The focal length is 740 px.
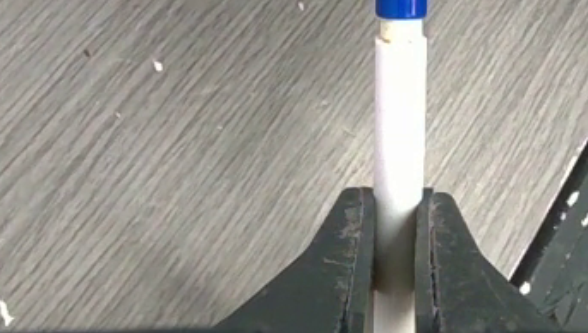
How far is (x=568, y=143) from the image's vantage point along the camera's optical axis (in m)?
0.249

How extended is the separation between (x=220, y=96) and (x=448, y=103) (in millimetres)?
75

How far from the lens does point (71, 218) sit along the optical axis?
8.41 inches

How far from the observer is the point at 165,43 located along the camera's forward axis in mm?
229

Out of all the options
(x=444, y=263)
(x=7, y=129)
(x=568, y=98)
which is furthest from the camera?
(x=568, y=98)

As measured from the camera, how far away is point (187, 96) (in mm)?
227

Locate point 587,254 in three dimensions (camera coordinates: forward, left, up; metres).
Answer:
(0.241, -0.099, -0.030)

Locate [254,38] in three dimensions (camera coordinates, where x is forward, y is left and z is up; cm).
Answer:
(23.5, 1.2, 4.0)

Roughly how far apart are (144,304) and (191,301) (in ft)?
0.040

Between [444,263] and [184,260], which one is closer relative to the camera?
[444,263]

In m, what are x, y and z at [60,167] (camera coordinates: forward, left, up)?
(0.216, 0.063, 0.000)

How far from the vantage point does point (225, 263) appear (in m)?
0.219

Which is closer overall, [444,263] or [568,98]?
[444,263]

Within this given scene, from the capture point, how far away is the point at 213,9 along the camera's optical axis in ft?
0.768

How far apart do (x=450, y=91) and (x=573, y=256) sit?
0.069m

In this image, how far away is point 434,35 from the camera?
0.247m

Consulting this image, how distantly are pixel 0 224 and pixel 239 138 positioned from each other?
0.068 meters

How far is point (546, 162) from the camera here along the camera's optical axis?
245 mm

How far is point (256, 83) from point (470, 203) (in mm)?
78

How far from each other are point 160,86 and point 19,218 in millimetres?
52

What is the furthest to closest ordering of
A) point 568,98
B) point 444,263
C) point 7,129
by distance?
point 568,98 > point 7,129 > point 444,263

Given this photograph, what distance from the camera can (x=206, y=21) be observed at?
233 millimetres
